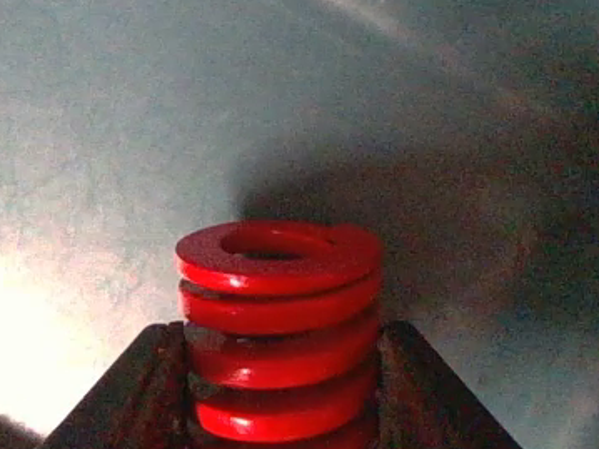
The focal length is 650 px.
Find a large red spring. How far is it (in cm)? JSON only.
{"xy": [277, 296], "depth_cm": 8.4}
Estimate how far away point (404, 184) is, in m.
0.108
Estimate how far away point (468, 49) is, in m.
0.102
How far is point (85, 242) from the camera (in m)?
0.112
